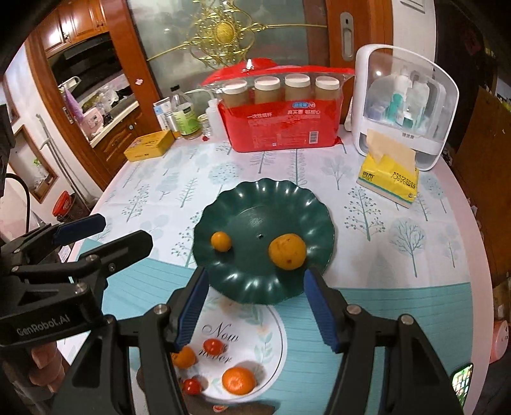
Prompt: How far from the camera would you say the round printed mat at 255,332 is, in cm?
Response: 25.0

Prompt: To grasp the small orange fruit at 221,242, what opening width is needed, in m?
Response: 0.037

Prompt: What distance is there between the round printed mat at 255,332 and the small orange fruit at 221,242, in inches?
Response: 6.0

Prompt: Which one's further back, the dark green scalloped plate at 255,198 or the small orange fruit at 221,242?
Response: dark green scalloped plate

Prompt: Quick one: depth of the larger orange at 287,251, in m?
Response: 0.264

